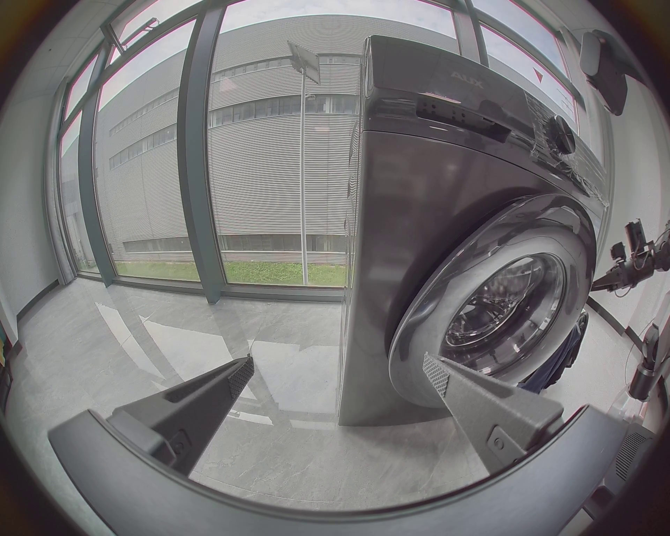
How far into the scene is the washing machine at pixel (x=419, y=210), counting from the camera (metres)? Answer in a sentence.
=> From the lens, the washing machine at pixel (x=419, y=210) is about 0.180 metres away.
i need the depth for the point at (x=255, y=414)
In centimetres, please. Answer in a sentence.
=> Looking through the camera, the point at (x=255, y=414) is about 47.5 centimetres away.
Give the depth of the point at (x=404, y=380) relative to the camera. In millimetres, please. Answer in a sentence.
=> Looking through the camera, the point at (x=404, y=380) is about 266 millimetres away.
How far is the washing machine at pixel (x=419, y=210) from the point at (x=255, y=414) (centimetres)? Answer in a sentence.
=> Between the washing machine at pixel (x=419, y=210) and the point at (x=255, y=414), the distance is 72.4 centimetres.
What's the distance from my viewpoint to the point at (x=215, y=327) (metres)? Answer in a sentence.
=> The estimated depth of the point at (x=215, y=327) from the camera is 0.834 metres.
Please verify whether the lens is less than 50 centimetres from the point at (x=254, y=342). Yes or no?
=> No.
